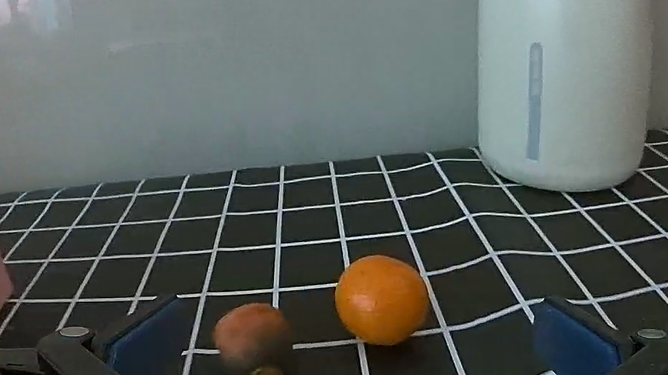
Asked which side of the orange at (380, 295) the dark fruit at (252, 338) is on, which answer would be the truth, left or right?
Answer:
Left
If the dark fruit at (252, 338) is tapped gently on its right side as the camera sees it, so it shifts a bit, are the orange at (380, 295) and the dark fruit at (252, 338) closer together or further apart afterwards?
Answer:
Further apart
